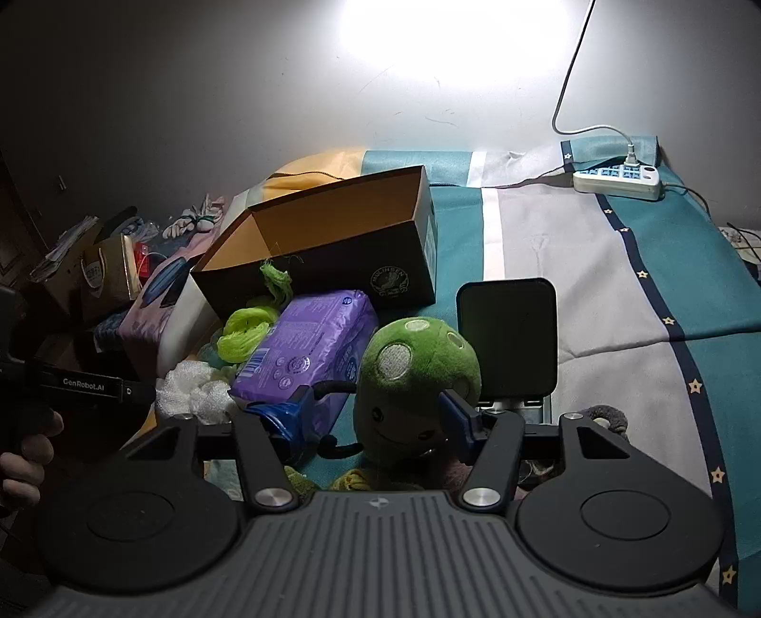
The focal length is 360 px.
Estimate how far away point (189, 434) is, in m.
0.073
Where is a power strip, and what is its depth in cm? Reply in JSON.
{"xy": [627, 181], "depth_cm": 47.0}
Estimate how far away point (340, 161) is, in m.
0.747
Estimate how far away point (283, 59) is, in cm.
64.3
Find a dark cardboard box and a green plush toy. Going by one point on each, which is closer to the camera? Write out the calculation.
Dark cardboard box: pixel (331, 254), depth ≈ 38.2 cm
Green plush toy: pixel (413, 359), depth ≈ 20.2 cm
Compare the depths: 20.2 < 38.2
Closer: green plush toy
